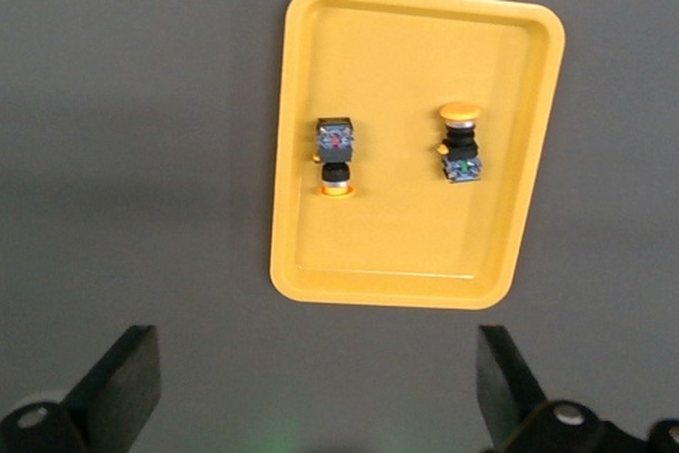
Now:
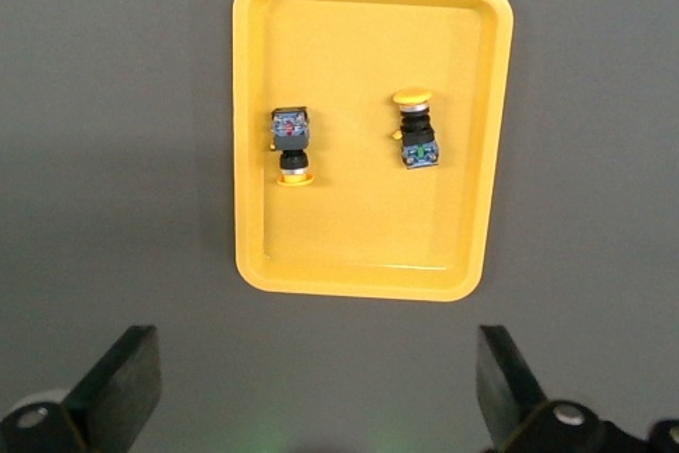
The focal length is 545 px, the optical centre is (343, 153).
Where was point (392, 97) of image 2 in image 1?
[438, 111]
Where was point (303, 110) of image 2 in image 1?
[348, 121]
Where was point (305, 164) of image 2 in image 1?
[347, 177]
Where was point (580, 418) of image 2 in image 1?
on the gripper
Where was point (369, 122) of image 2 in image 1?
[412, 134]
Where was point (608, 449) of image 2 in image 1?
on the gripper
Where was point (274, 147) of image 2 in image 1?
[318, 159]
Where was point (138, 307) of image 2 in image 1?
[158, 318]
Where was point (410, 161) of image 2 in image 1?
[453, 176]
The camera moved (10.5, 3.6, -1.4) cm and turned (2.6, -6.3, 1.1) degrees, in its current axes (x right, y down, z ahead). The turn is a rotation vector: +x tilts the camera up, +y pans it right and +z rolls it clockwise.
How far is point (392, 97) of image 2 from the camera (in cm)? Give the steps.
Same point in image 1: (438, 111)
Lens distortion: small
With the camera's turn undone = (438, 111) rotated by (-2.6, 6.3, -1.1) degrees = (500, 133)
Shift in x = 500 − 392 = 108 px
Pixels from centre = 500 − 343 = 157 px
Depth = (focal length × move right − pixels from centre × move ahead) / shift = (545 × 10.5 − 157 × (-1.4)) / 108 = (5722.5 − (-219.8)) / 108 = 5942.3 / 108 = 55.0 cm
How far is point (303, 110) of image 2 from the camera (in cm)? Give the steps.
Same point in image 1: (348, 121)
Lens distortion: small
With the camera's turn undone = (348, 121) rotated by (-2.6, 6.3, -1.1) degrees = (408, 145)
Shift in x = 408 − 303 = 105 px
Pixels from centre = 408 − 343 = 65 px
Depth = (focal length × move right − pixels from centre × move ahead) / shift = (545 × 10.5 − 65 × (-1.4)) / 105 = (5722.5 − (-91)) / 105 = 5813.5 / 105 = 55.4 cm
